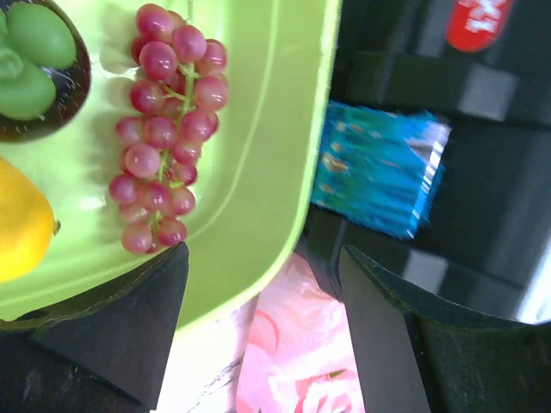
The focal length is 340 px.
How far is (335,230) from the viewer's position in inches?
8.39

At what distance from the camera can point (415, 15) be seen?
0.186 metres

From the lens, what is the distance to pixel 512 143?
0.551 ft

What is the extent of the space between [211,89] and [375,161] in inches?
4.09

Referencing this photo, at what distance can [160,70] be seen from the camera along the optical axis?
0.575 ft

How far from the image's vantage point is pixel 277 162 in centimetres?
22.4

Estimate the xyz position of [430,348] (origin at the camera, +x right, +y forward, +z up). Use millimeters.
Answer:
(29, 64, -26)

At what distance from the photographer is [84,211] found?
0.663 feet

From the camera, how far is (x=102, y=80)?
18.5 centimetres

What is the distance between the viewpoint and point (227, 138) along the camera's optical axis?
24.3 centimetres

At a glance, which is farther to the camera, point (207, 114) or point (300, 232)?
point (300, 232)

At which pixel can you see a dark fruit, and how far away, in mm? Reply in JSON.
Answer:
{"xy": [34, 43], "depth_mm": 115}

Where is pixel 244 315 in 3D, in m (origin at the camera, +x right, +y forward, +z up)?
(-0.034, 0.343, -0.107)

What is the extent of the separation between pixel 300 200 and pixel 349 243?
0.041m

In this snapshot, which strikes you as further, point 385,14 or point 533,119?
point 385,14

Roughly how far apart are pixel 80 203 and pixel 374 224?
0.175 m

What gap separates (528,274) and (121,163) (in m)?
0.232

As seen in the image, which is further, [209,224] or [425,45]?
[209,224]
